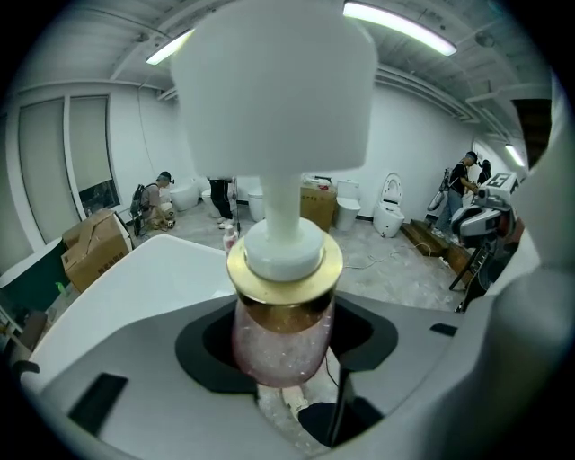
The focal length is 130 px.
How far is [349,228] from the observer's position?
2.019 meters

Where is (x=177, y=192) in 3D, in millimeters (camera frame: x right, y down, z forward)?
(-2073, -679, 2109)

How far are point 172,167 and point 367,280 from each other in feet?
13.548

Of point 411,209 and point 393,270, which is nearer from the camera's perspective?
point 393,270

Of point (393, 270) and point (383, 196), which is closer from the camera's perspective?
point (393, 270)

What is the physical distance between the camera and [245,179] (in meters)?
2.477

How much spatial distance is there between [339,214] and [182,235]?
91.07 inches

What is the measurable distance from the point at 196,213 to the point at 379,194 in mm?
3354

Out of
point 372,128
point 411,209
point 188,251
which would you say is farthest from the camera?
point 411,209

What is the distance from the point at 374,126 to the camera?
63.40 inches

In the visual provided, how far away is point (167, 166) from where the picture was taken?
2.288m

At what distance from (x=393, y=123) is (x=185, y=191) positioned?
385.9cm

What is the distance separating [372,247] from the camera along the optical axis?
65.67 inches

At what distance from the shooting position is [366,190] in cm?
214.3

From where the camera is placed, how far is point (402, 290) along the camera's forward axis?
105.2 centimetres

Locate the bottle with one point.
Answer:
(282,338)

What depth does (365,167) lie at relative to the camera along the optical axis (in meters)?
1.966

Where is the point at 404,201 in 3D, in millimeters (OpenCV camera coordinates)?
(2164, -497, 2017)
